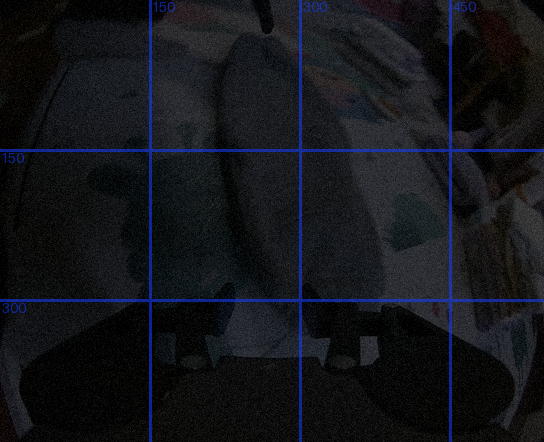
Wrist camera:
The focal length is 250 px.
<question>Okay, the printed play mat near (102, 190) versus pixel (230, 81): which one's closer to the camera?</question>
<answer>The printed play mat near (102, 190) is the nearer one.</answer>
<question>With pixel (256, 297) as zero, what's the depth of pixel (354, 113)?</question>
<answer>Pixel (354, 113) is farther by 23.2 centimetres.</answer>
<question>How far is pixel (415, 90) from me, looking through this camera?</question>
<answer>Estimated at 86.5 centimetres.</answer>
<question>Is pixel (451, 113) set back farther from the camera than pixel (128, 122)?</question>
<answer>Yes</answer>
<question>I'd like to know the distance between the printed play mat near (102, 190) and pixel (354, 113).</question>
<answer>About 46.4 centimetres apart.</answer>
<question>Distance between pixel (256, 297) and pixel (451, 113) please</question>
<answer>The distance is about 119.5 centimetres.</answer>
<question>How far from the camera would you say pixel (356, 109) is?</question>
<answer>Estimated at 47.4 centimetres.</answer>
